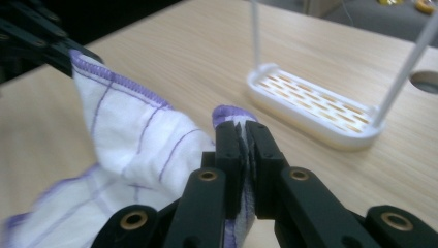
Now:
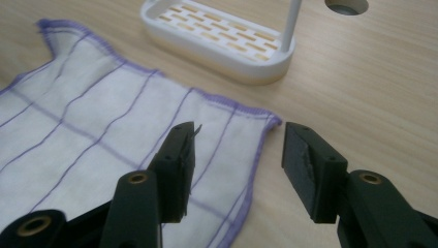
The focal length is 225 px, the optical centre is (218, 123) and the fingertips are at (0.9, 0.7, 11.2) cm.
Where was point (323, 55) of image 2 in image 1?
[410, 130]
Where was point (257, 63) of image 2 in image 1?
[350, 135]
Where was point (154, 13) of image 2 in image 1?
[256, 81]
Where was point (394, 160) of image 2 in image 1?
out of view
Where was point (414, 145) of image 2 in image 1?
out of view
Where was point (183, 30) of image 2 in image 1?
[280, 97]
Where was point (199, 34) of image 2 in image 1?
[294, 102]
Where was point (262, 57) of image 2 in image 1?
[353, 128]
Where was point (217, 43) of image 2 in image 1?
[310, 111]
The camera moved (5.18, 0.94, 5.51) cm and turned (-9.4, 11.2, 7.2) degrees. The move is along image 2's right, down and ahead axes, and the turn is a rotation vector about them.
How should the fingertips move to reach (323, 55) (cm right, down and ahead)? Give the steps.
In image 1: (410, 130)
Lens distortion: small
Corrected for the turn = (410, 130) rotated by (9.4, -11.2, -7.2) degrees = (344, 75)
Parallax in x = 344 - 323 = 21 px
Pixels from centre = 344 - 218 = 126 px
Depth = (focal length * move right - pixels from centre * move ahead) / parallax = (225 * 5.18 - 126 * 5.51) / 21 = (1165.5 - 694.26) / 21 = 471.24 / 21 = 22.4 cm
Right of the camera ≈ 10.6 cm
Down from the camera ≈ -6.9 cm
Offset = (right, down, depth) - fingertips = (10.6, -6.9, 22.4) - (0.9, 0.7, 11.2) = (9.7, -7.6, 11.2) cm
Between the fingers? no
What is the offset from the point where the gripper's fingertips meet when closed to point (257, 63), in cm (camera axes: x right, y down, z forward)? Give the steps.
In image 1: (350, 135)
Lens distortion: small
Corrected for the turn = (350, 135) rotated by (9.4, -11.2, -7.2) degrees = (296, 86)
Parallax in x = 296 - 257 = 39 px
Pixels from centre = 296 - 218 = 78 px
Depth = (focal length * move right - pixels from centre * move ahead) / parallax = (225 * 5.18 - 78 * 5.51) / 39 = (1165.5 - 429.78) / 39 = 735.72 / 39 = 18.9 cm
Right of the camera = (x - centre x) * depth / focal length = (257 - 218) * 18.9 / 225 = 3.3 cm
Down from the camera = (y - centre y) * depth / focal length = (63 - 123) * 18.9 / 225 = -5.0 cm
Offset = (right, down, depth) - fingertips = (3.3, -5.0, 18.9) - (0.9, 0.7, 11.2) = (2.4, -5.7, 7.7) cm
Between the fingers? no
